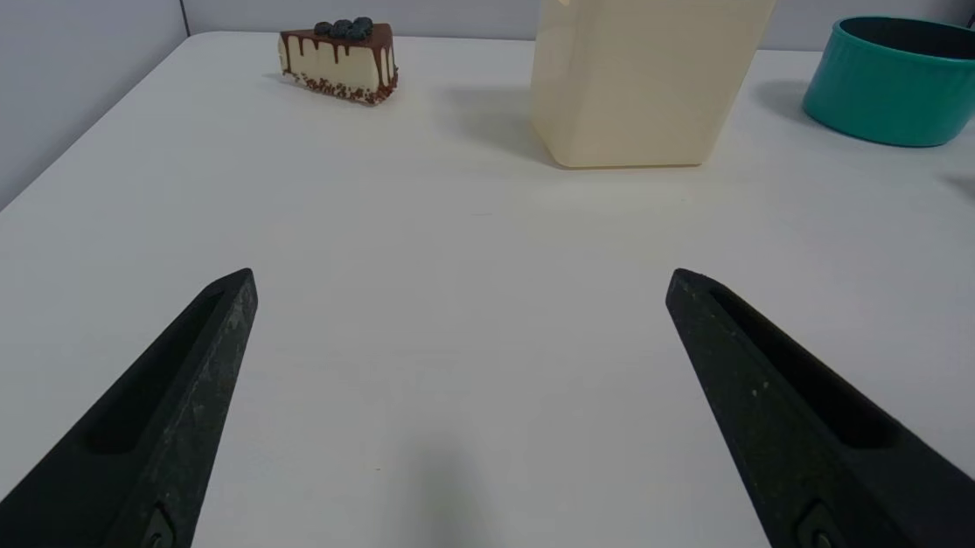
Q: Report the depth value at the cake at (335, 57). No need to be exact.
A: Its depth is about 44 centimeters.
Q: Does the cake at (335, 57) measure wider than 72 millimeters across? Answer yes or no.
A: No.
